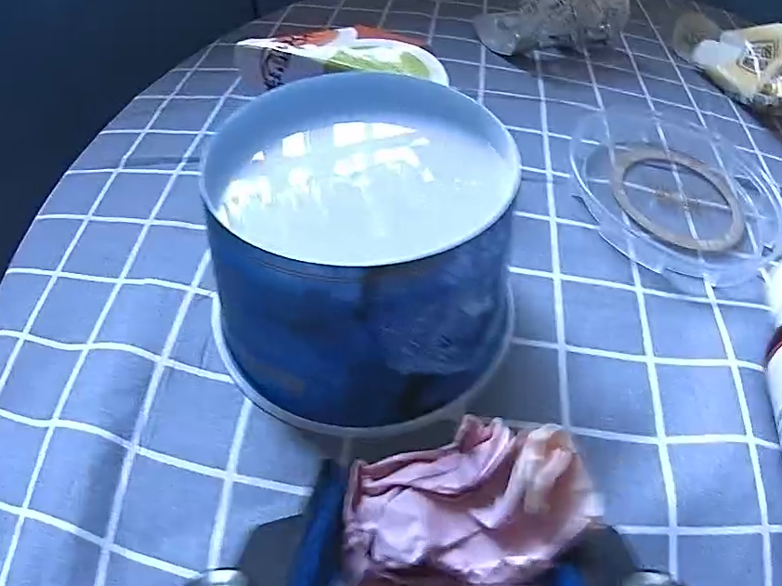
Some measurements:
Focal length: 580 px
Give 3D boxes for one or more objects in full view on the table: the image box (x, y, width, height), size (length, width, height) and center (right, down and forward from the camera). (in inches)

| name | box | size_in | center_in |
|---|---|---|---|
| blue round tin | [202, 72, 318, 361] | [2.8, 2.7, 2.0] | [-0.3, -0.4, 5.5] |

